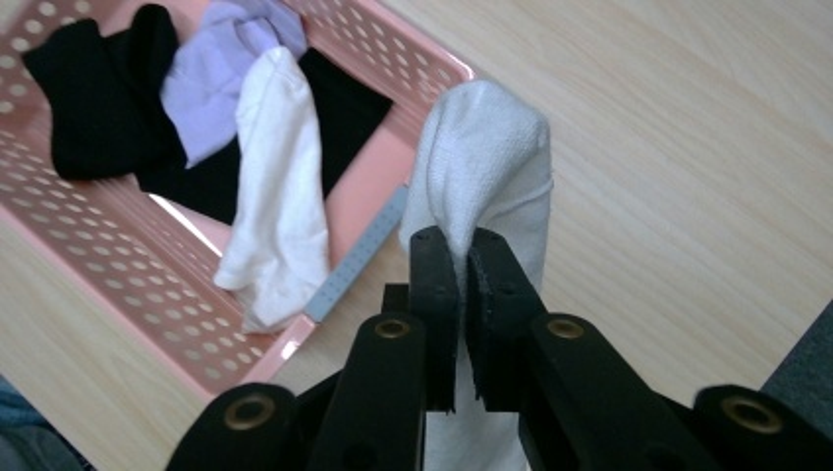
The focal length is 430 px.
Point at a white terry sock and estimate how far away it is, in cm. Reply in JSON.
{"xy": [274, 269], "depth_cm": 27.0}
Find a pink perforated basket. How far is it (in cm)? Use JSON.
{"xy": [134, 260], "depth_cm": 26.4}
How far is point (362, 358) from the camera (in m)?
0.065
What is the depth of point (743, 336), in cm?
26.4
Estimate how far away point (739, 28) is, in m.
0.275
